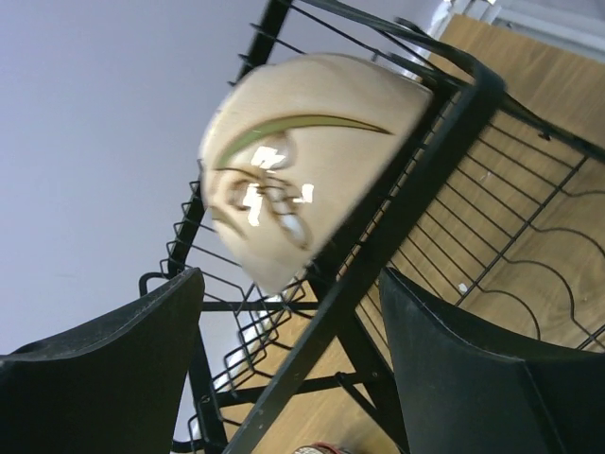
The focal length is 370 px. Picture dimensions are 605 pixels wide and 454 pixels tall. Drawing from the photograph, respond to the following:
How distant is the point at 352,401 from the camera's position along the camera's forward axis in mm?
479

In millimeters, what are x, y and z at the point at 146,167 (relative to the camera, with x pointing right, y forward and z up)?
(-188, 438, 72)

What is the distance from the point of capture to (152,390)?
0.10m

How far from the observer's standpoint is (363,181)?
11.9cm

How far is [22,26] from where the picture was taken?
0.32 meters

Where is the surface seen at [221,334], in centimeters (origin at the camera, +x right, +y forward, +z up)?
(-15.5, 68.7, -19.5)

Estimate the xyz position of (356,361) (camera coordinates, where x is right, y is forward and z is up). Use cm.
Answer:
(5.5, 39.3, -14.1)

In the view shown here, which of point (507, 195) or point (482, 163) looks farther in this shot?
point (482, 163)

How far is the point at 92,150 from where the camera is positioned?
1.322ft

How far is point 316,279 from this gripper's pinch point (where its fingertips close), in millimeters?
326

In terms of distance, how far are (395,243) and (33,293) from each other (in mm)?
521

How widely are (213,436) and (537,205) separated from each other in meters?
0.31

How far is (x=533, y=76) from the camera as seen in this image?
339 millimetres

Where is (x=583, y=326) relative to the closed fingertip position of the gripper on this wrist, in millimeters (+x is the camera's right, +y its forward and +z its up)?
(217, 129, -54)

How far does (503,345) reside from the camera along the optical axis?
72 millimetres

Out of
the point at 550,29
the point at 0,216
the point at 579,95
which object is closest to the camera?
the point at 579,95

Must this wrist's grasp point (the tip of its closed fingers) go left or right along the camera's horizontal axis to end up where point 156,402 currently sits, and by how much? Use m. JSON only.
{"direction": "left", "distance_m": 0.035}

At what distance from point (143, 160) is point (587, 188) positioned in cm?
43.8

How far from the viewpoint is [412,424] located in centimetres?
10.7

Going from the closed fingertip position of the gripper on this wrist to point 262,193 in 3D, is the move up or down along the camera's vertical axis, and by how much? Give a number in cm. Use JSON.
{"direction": "up", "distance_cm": 3.2}

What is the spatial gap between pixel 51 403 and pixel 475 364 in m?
0.07

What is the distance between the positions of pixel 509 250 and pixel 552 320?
67 mm

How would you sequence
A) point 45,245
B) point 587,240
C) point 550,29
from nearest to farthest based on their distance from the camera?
point 587,240 < point 550,29 < point 45,245

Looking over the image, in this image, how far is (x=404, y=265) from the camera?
1.421 ft

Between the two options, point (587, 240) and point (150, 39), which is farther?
point (150, 39)
